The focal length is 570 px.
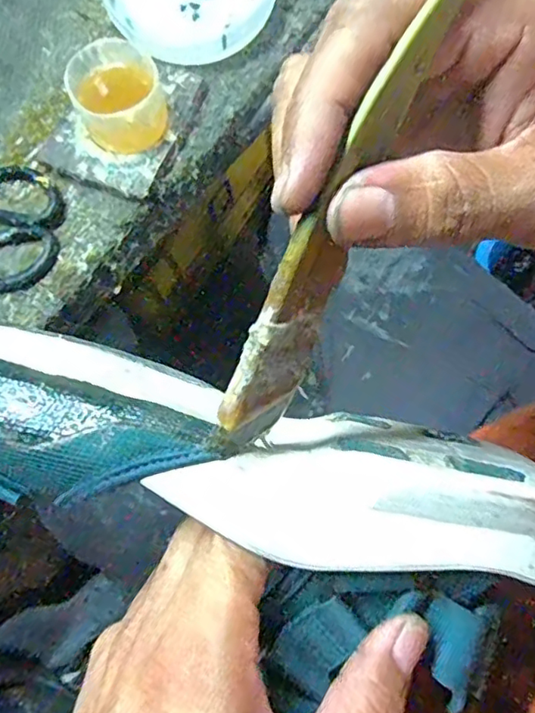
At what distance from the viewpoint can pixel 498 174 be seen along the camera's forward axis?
0.141 m

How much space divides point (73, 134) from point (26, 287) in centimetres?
13.1

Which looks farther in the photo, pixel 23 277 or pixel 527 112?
pixel 23 277

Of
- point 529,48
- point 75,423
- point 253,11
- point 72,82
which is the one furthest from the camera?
point 253,11

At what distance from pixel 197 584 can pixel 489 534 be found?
0.295ft

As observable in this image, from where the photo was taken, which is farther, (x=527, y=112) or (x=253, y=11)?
(x=253, y=11)

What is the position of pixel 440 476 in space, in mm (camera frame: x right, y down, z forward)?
(54, 37, 177)

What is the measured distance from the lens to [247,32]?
486mm

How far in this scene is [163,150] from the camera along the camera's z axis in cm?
46.6

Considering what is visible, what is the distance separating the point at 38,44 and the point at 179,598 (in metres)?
0.515

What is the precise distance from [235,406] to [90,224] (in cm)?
35.5

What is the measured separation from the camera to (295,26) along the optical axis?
500mm

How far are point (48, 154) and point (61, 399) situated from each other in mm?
353

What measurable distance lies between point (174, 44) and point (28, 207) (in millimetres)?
185

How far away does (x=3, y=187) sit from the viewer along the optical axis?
480 millimetres

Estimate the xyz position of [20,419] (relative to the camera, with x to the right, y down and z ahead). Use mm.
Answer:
(-73, 18, 173)

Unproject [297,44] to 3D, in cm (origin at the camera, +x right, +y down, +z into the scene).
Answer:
(2.7, -27.8, 50.2)

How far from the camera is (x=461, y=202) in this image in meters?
0.139

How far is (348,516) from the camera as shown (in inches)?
6.88

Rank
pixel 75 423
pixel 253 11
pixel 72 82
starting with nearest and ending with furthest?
pixel 75 423, pixel 72 82, pixel 253 11

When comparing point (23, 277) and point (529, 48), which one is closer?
point (529, 48)

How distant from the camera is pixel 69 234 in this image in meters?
0.465

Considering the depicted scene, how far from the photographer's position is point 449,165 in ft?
0.454
